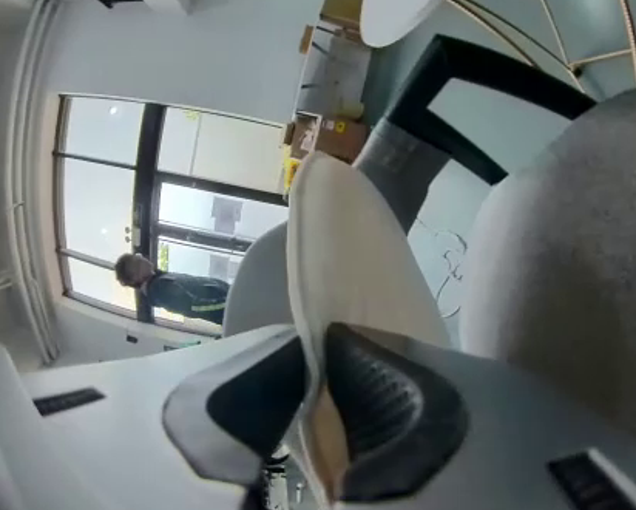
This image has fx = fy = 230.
[INFO] camera-nearest of pixel (193, 14) and pixel (235, 314): pixel (235, 314)
[INFO] camera-nearest of pixel (212, 206) and pixel (358, 64): pixel (358, 64)
[INFO] camera-nearest of pixel (204, 161) and pixel (244, 65): pixel (244, 65)
[INFO] distance camera to pixel (266, 10) (metres): 1.81
[INFO] distance pixel (235, 314) to pixel (193, 14) (metres): 3.42
[INFO] distance between pixel (212, 206) and pixel (358, 64) (metres): 2.53
